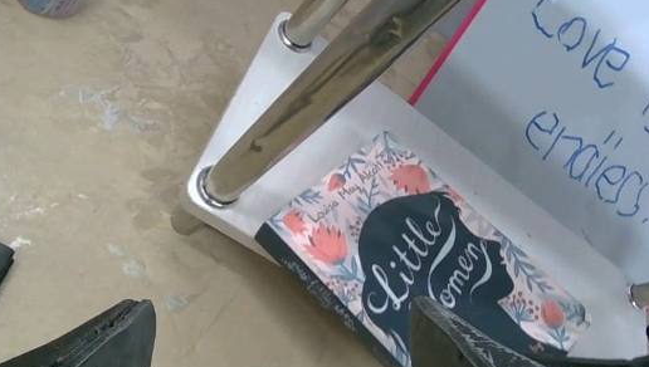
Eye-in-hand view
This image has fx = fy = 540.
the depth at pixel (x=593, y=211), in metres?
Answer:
0.585 m
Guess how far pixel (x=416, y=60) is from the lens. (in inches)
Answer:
25.0 in
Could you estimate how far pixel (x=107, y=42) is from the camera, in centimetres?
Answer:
42.0 cm
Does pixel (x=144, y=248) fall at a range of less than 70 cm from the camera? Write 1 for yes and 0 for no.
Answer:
1
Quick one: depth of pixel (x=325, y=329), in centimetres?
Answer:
43.0 cm
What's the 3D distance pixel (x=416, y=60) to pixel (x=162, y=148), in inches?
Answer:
13.4 in
